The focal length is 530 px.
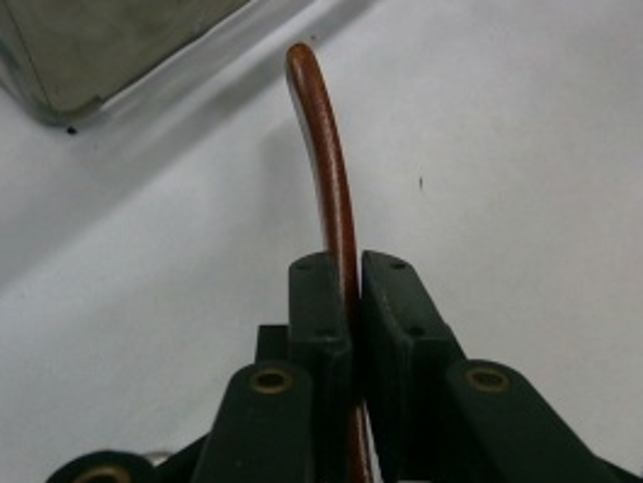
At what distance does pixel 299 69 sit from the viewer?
0.102 meters

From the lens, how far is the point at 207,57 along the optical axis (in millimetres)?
145

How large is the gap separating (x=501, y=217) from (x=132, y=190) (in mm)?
102

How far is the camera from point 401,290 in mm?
86

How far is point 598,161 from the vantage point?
6.70 inches

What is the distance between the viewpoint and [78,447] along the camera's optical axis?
110 mm

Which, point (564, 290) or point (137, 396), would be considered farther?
point (564, 290)

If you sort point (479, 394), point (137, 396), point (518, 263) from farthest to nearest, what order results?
1. point (518, 263)
2. point (137, 396)
3. point (479, 394)

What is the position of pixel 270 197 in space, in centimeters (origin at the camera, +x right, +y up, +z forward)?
(-1.3, 1.1, 13.8)

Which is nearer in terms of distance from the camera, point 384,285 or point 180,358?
point 384,285

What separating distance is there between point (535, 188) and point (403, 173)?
0.138ft

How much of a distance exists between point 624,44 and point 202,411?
0.185m

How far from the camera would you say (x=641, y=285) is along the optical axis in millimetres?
160

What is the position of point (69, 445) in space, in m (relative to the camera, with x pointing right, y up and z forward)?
(-0.054, -0.044, 0.110)

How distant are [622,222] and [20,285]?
16.9cm

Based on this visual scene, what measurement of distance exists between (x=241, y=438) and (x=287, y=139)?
0.101 meters

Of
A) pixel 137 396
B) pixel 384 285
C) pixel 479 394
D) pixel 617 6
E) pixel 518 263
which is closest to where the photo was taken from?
pixel 479 394

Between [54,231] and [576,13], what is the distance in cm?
18.2

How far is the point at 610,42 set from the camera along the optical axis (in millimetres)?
187

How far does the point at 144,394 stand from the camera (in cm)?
11.7

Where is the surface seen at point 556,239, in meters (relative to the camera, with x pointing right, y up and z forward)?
(0.069, 0.001, 0.157)

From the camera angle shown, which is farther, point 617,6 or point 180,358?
point 617,6

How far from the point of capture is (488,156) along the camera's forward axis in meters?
0.160
